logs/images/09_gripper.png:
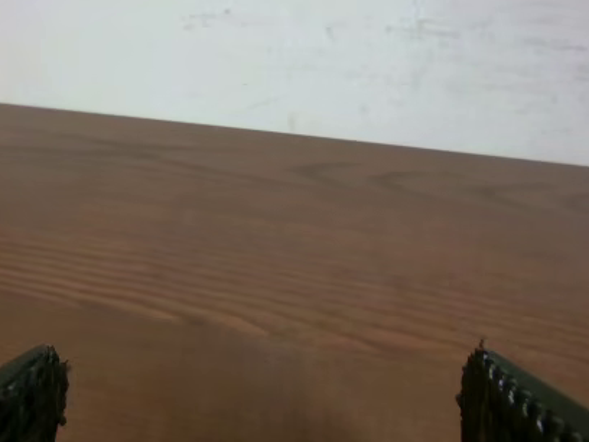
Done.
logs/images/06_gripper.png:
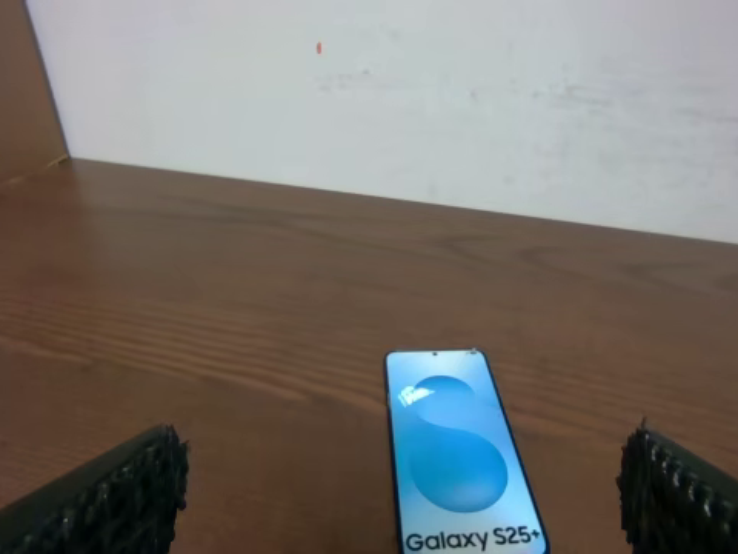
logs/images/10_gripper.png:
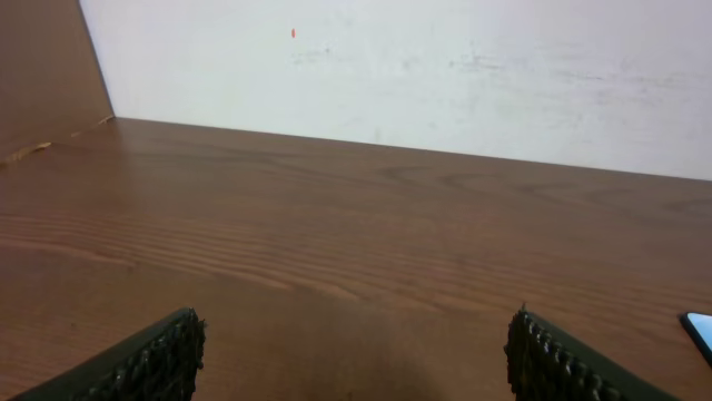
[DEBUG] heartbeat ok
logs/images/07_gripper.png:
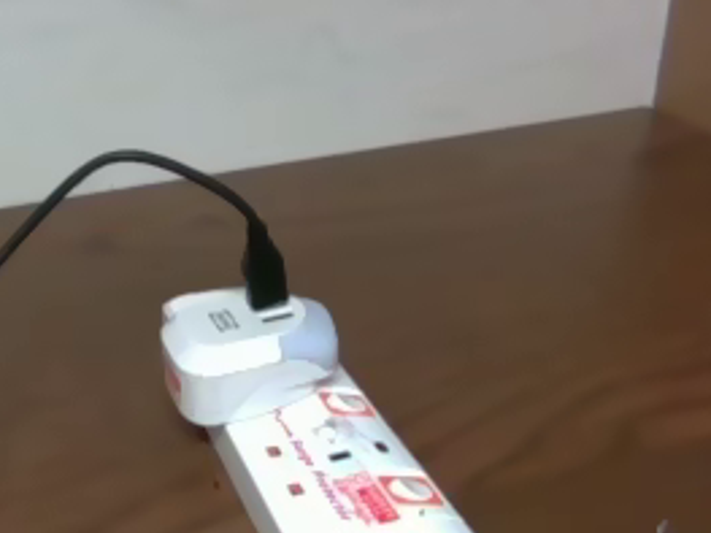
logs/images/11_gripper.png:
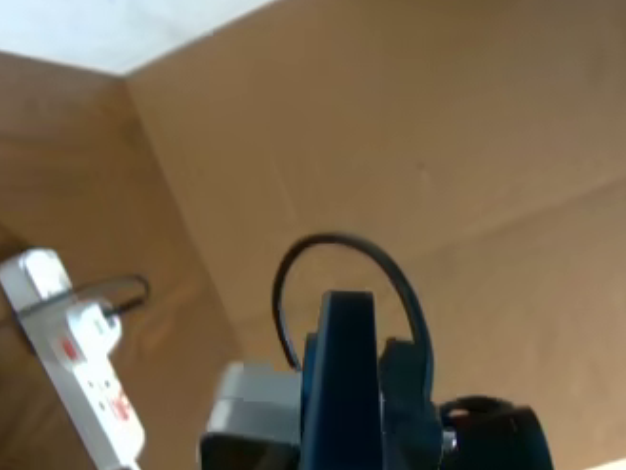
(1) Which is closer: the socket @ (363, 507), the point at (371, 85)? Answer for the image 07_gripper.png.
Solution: The socket @ (363, 507).
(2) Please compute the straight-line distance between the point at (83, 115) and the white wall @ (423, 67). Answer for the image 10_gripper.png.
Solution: About 22.3 inches.
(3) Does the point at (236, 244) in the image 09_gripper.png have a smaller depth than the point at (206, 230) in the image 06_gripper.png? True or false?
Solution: True.
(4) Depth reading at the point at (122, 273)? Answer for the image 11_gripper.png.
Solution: About 28.6 inches.
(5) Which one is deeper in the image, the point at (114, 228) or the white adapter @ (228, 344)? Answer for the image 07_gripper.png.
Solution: The point at (114, 228).
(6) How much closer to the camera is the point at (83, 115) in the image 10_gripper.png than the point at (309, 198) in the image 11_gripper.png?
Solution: 11.8 inches.
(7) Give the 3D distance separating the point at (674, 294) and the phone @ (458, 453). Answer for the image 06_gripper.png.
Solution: About 12.0 inches.
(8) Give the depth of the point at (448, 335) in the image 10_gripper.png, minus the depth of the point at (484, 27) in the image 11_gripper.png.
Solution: -20.8 inches.
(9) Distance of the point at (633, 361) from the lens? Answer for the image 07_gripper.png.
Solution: About 17.6 inches.
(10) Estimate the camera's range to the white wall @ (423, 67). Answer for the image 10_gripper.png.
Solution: About 21.4 inches.
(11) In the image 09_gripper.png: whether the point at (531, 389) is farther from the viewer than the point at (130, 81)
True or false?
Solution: False.
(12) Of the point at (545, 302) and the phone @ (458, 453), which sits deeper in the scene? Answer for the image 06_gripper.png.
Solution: The point at (545, 302).
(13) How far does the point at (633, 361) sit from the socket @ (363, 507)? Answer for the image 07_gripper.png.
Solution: About 7.5 inches.
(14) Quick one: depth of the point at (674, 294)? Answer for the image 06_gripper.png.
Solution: About 17.9 inches.
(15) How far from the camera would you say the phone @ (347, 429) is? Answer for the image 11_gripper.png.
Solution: About 2.9 inches.
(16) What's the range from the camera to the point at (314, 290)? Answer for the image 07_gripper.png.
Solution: About 19.4 inches.
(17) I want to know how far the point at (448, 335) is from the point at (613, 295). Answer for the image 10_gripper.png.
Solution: About 7.0 inches.
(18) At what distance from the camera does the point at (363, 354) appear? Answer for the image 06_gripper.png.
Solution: About 14.7 inches.
